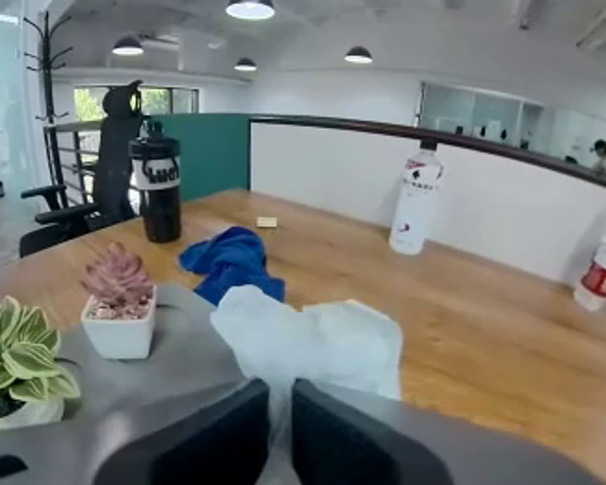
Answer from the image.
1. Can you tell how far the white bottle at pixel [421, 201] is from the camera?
19.1 inches
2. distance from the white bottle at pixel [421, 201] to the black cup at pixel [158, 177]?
17.8 inches
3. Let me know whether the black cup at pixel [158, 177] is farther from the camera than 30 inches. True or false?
False
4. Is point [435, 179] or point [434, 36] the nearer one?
Point [435, 179]
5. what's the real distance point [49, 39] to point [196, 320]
87.7 inches
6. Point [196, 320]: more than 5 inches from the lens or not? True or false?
True
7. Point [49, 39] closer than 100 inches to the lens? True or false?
True
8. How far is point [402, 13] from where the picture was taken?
184.4 inches
